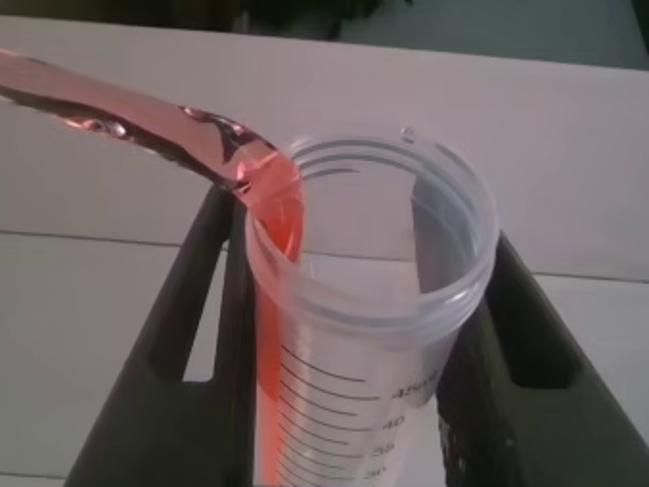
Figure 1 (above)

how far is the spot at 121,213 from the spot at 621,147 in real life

About 96.8 centimetres, straight-line.

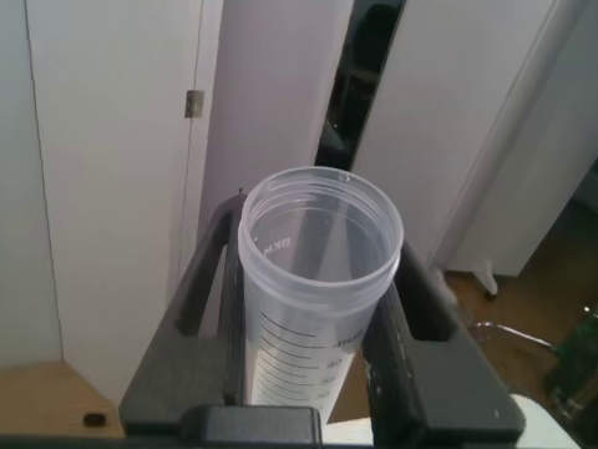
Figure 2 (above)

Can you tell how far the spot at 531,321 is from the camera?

It's about 188.0 centimetres away.

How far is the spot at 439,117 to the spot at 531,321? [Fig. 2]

Looks like 115.4 centimetres.

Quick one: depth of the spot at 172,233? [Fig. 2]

Close to 72.5 centimetres.

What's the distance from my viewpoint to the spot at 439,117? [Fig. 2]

It's about 125.5 centimetres away.

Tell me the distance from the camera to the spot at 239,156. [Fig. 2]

It's about 89.8 centimetres away.

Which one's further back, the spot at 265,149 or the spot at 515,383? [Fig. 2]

Probably the spot at 515,383.

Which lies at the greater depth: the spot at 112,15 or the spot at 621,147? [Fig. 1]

My answer is the spot at 112,15.

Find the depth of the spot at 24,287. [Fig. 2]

Its depth is about 96.3 centimetres.

